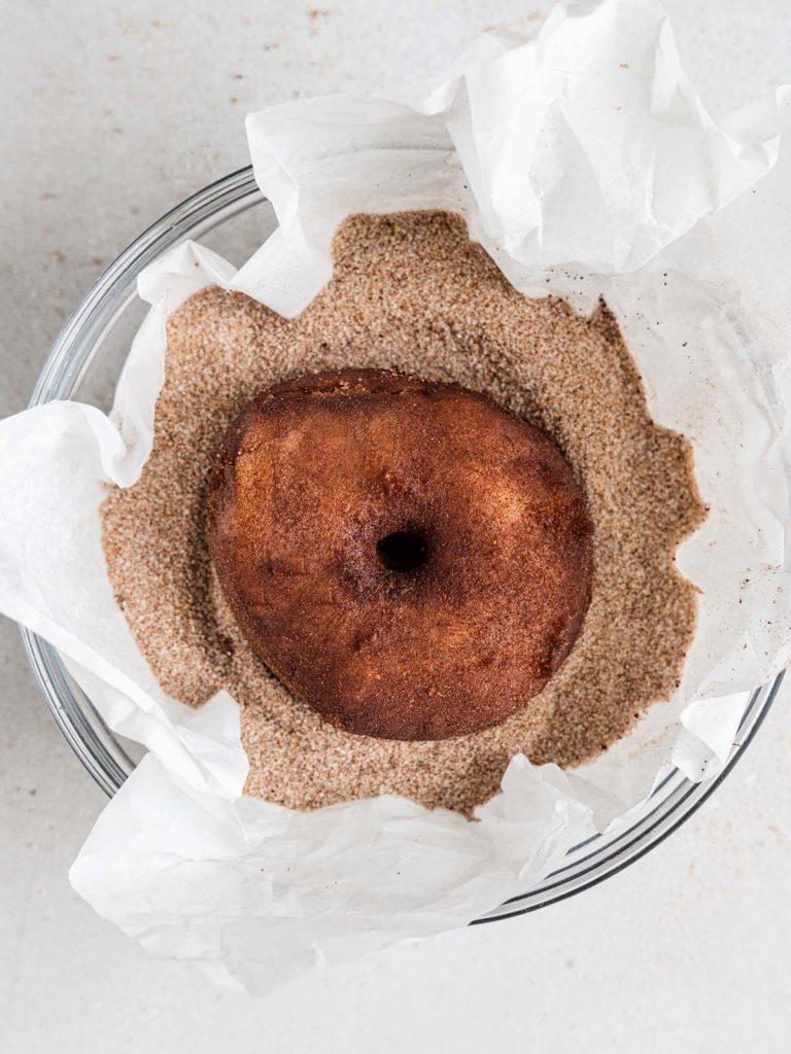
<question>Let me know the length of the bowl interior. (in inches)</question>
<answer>In the real world, the longest dimension of the bowl interior is about 7.3 inches.</answer>
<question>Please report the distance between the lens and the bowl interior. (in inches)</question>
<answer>The z-distance from the camera to the bowl interior is 14.5 inches.</answer>
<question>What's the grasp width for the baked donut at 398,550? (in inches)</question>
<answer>The baked donut at 398,550 is approximately 3.5 inches in width.</answer>
